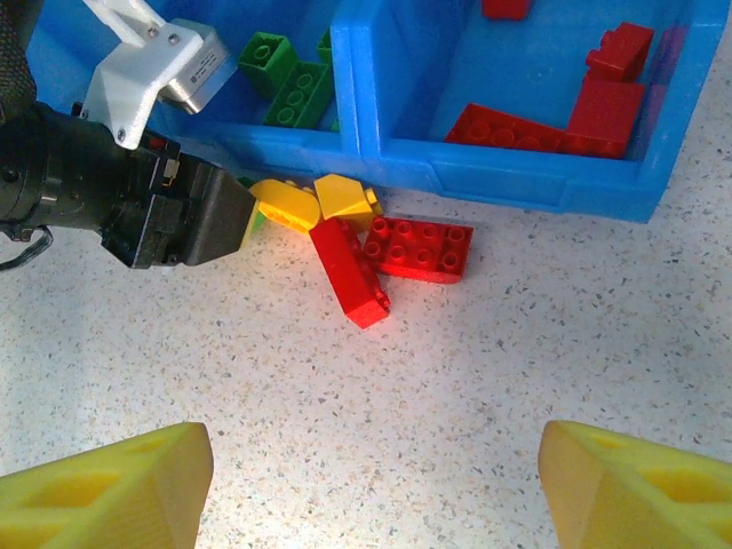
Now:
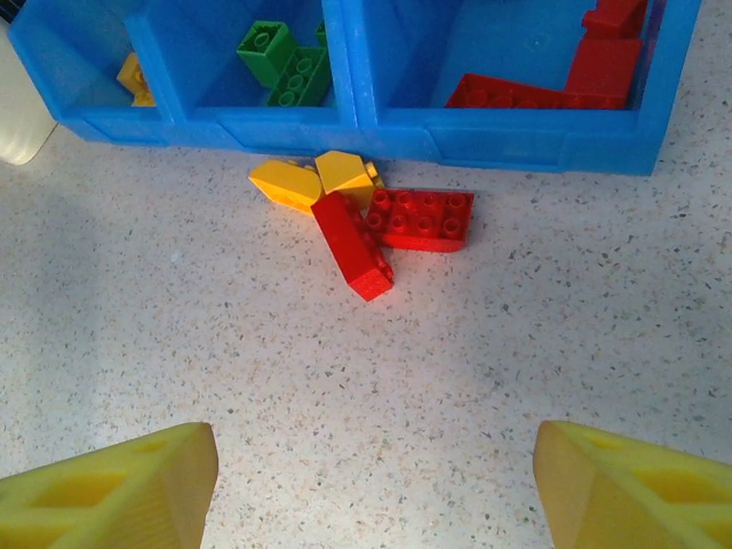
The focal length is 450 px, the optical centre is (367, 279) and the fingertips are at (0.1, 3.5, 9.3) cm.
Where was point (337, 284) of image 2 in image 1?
[332, 309]
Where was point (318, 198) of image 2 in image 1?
[316, 223]
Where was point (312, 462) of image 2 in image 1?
[303, 489]
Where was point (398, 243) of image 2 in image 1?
[396, 272]
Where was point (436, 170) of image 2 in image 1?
[435, 199]
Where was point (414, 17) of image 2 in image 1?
[419, 42]
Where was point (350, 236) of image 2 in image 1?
[348, 264]
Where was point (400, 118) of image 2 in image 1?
[404, 149]
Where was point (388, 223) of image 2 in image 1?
[386, 252]
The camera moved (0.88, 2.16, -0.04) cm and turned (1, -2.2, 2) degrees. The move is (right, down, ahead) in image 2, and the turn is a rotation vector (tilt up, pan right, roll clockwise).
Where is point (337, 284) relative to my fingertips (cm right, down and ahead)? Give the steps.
Same point in image 1: (332, 309)
Lens distortion: small
Without the rotation = (332, 309) rotated by (-1, 2.2, -2) degrees = (351, 318)
Disparity in y = 318 - 284 = 34 px
Pixels from centre = 318 - 279 = 39 px
Depth = (focal length × move down - pixels from centre × move ahead) / disparity = (450 × 2.16 - 39 × (-0.04)) / 34 = (972 - (-1.56)) / 34 = 973.56 / 34 = 28.6 cm
Right of the camera = (x - centre x) × depth / focal length = (337 - 367) × 28.6 / 450 = -1.9 cm
Down from the camera = (y - centre y) × depth / focal length = (284 - 279) × 28.6 / 450 = 0.3 cm
From the fingertips = (right, down, depth) - fingertips = (-1.9, 0.3, 28.6) - (0.1, 3.5, 9.3) = (-2.0, -3.2, 19.3) cm
Between the fingers? no
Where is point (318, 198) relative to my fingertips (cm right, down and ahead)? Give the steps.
Same point in image 1: (316, 223)
Lens distortion: small
Without the rotation = (316, 223) rotated by (-1, 2.2, -2) degrees = (332, 233)
Disparity in y = 233 - 198 = 35 px
Pixels from centre = 233 - 279 = -46 px
Depth = (focal length × move down - pixels from centre × move ahead) / disparity = (450 × 2.16 - (-46) × (-0.04)) / 35 = (972 - 1.84) / 35 = 970.16 / 35 = 27.7 cm
Right of the camera = (x - centre x) × depth / focal length = (318 - 367) × 27.7 / 450 = -3.0 cm
Down from the camera = (y - centre y) × depth / focal length = (198 - 279) × 27.7 / 450 = -5.0 cm
From the fingertips = (right, down, depth) - fingertips = (-3.0, -5.0, 27.7) - (0.1, 3.5, 9.3) = (-3.1, -8.5, 18.4) cm
Between the fingers? no
